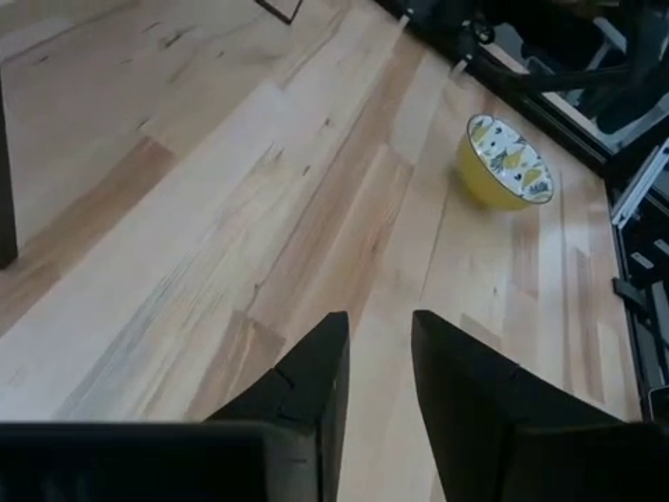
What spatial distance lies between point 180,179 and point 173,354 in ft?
0.44

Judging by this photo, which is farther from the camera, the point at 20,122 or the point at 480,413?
the point at 20,122

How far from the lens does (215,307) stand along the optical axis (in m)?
0.29

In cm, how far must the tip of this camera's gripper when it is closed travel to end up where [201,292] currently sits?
20.3

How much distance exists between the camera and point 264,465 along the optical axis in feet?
0.12

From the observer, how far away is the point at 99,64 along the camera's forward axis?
0.35m

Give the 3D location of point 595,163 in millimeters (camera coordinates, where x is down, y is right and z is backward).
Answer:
(-145, 433, -736)

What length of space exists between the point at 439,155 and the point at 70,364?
0.43m

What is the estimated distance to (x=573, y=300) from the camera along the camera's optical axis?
0.50 m

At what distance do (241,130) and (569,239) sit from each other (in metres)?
0.43

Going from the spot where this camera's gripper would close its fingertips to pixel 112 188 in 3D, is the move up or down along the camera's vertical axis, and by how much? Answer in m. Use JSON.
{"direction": "up", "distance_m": 0.061}

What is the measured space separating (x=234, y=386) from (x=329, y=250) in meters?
0.14

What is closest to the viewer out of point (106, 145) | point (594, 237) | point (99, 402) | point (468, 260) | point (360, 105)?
point (99, 402)

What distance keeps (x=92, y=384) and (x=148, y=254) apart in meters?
0.09

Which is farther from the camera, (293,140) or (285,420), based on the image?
(293,140)

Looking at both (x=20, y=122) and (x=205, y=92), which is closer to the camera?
(x=20, y=122)

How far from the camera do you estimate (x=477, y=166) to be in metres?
0.45

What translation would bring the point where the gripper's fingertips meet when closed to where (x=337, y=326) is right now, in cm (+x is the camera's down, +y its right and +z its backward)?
(-0.4, -1.1, 1.4)

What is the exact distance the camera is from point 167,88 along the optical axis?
1.219ft

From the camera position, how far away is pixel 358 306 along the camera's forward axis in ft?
1.13

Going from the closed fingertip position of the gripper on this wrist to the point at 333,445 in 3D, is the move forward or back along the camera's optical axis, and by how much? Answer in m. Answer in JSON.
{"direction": "back", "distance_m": 0.035}

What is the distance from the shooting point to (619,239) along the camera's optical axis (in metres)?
0.65

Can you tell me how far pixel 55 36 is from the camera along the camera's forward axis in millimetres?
344

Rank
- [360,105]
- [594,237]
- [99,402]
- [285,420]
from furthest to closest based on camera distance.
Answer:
[594,237] → [360,105] → [99,402] → [285,420]

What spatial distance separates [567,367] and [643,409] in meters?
0.10

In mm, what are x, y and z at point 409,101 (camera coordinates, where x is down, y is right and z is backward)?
(-186, 93, -559)

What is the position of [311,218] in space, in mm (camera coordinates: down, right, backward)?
(-27, -19, -371)
